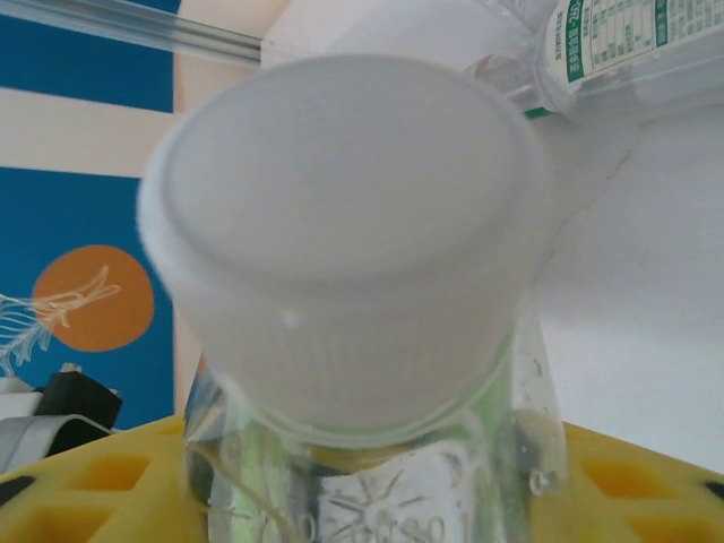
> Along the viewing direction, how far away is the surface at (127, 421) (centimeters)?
approx. 68.4 centimeters
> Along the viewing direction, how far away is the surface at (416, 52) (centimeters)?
approx. 36.5 centimeters
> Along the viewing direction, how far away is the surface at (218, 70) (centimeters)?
approx. 74.0 centimeters
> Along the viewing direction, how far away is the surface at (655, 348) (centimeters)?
approx. 20.8 centimeters
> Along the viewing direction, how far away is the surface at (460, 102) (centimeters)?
approx. 6.7 centimeters
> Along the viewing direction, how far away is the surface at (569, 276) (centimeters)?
approx. 24.7 centimeters
